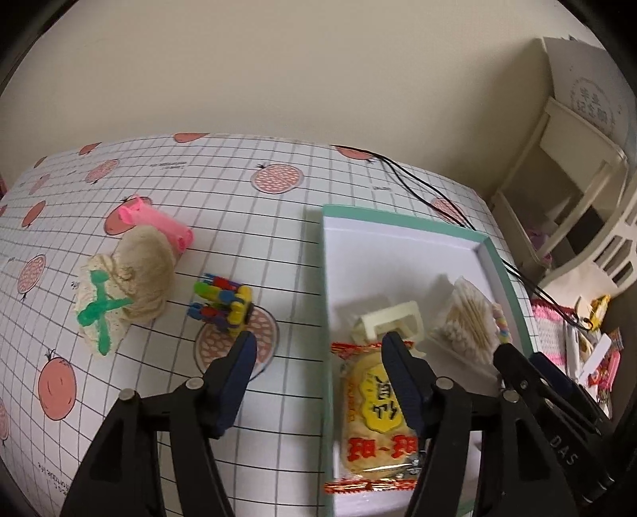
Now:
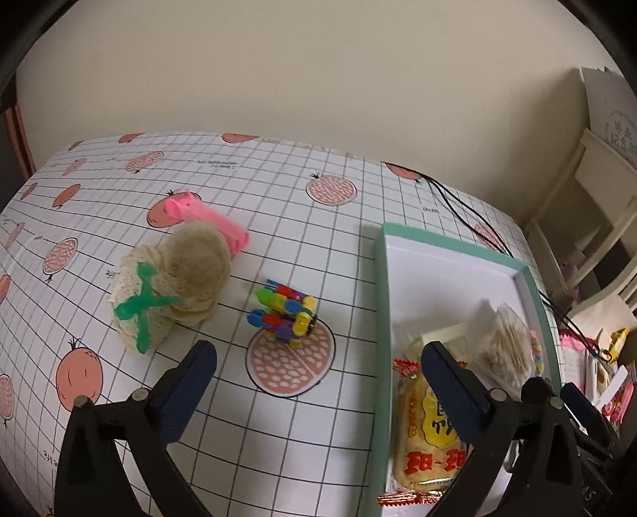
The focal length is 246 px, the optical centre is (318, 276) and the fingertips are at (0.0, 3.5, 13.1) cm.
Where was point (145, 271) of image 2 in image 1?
[97, 278]
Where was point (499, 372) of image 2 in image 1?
[459, 349]
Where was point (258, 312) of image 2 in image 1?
[196, 306]
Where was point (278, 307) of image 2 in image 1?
[214, 298]
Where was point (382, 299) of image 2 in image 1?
[322, 282]
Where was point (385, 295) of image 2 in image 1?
[324, 278]
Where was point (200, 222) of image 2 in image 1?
[145, 225]
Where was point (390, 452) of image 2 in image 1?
[334, 438]
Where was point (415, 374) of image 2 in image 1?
[354, 357]
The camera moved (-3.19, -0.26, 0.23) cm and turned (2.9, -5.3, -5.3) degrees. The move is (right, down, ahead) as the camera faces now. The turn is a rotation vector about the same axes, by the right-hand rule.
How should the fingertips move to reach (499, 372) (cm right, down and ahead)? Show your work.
Same point in image 1: (459, 349)
Lens distortion: too large to triangulate
Depth by eye ≈ 16.8 cm
Right of the camera ≈ 16.7 cm
Down from the camera ≈ 8.9 cm
Offset = (right, down, depth) − fingertips = (16.7, 8.9, 16.8) − (0.0, 3.5, 13.1) = (16.7, 5.4, 3.7) cm
Between the fingers? no
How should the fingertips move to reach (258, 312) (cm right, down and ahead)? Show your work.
Same point in image 1: (196, 306)
Lens distortion: too large to triangulate
Depth by eye ≈ 16.1 cm
Right of the camera ≈ -4.0 cm
Down from the camera ≈ 2.5 cm
Offset = (right, down, depth) − fingertips = (-4.0, 2.5, 16.1) − (0.0, 3.5, 13.1) = (-4.0, -1.0, 3.0) cm
Between the fingers? no
